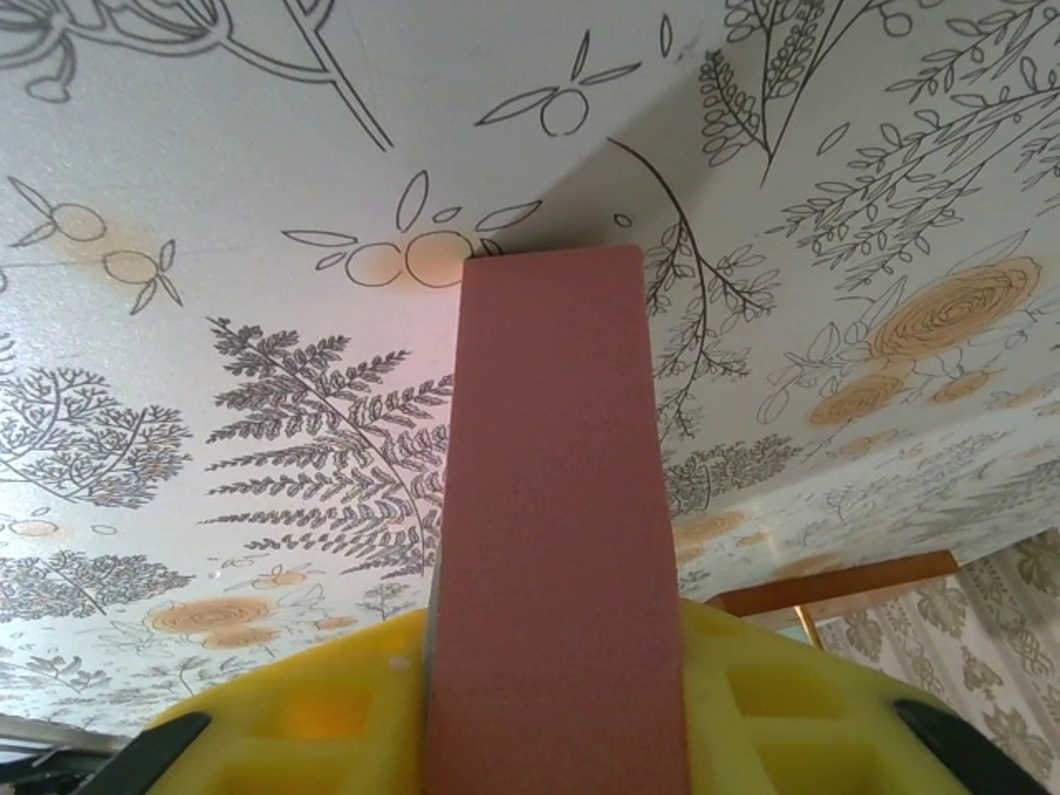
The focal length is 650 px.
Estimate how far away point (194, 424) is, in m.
0.126
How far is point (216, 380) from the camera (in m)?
0.115
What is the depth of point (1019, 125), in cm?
10.4
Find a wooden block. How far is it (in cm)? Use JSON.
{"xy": [554, 699], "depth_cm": 6.8}
